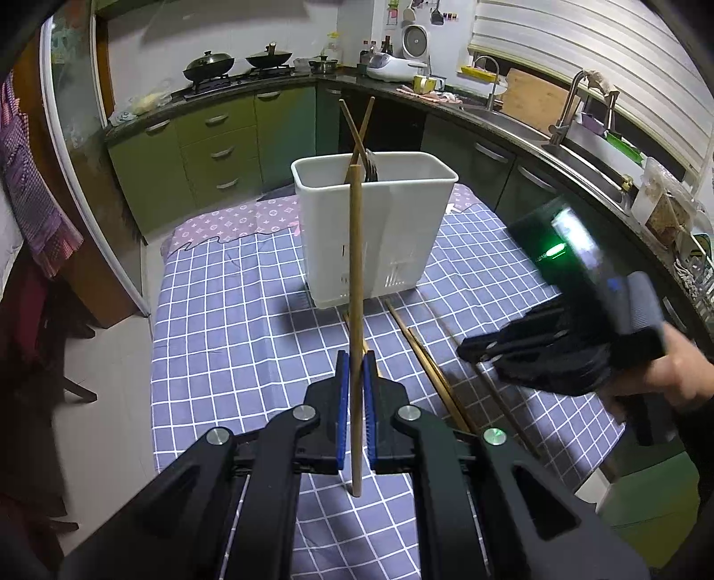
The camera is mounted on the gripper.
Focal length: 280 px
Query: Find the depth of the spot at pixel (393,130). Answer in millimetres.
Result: 1076 millimetres
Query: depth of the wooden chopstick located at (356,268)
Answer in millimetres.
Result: 128 millimetres
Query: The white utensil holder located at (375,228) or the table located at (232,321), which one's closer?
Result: The white utensil holder
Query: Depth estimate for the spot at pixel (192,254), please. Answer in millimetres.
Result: 366 millimetres
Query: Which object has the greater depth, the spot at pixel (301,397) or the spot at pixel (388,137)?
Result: The spot at pixel (388,137)
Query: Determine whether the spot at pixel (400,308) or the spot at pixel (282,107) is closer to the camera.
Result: The spot at pixel (400,308)
